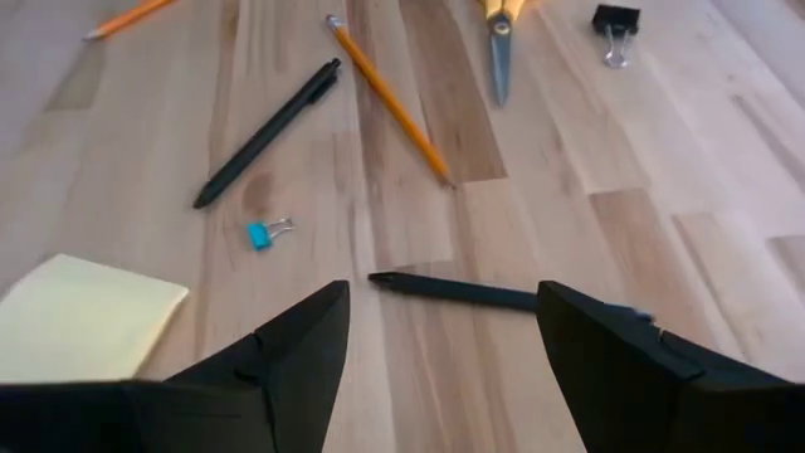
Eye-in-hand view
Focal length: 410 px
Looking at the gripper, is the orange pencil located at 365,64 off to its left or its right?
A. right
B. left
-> B.
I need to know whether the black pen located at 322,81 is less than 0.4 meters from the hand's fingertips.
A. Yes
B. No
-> A.
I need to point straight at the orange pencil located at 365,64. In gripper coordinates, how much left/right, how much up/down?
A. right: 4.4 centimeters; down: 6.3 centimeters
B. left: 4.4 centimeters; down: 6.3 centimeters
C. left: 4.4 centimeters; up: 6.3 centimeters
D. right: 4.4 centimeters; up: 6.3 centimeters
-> C.
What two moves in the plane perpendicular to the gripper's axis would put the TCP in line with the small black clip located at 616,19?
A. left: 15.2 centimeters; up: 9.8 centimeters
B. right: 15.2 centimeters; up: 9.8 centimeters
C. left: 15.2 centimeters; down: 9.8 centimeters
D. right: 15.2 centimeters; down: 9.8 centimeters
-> B.
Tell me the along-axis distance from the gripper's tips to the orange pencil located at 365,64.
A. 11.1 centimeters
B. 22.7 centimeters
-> B.
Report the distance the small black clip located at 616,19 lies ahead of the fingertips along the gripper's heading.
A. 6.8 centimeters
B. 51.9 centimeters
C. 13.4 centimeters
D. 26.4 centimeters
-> D.
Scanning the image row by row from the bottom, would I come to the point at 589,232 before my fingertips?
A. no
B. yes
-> A.
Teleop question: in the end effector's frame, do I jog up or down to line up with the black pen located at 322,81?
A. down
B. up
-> B.
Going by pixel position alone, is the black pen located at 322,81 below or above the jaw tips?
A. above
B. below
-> A.
